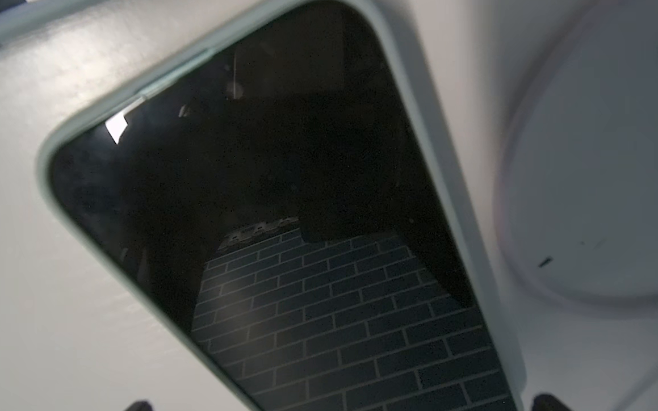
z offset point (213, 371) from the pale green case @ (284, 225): 2.3 centimetres
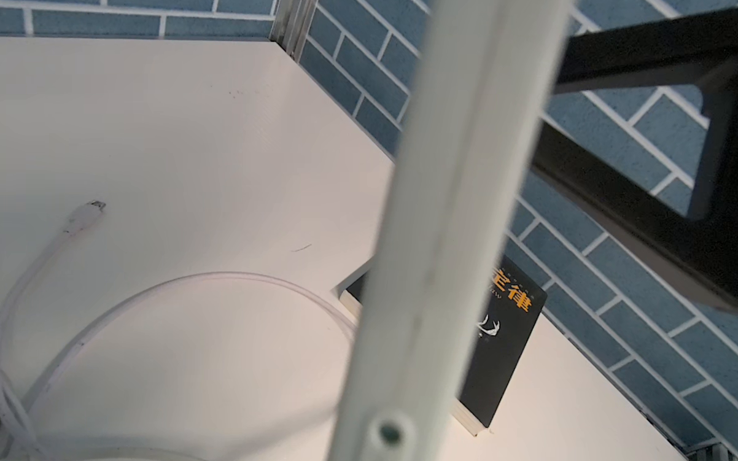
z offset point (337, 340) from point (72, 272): 5.0 centimetres
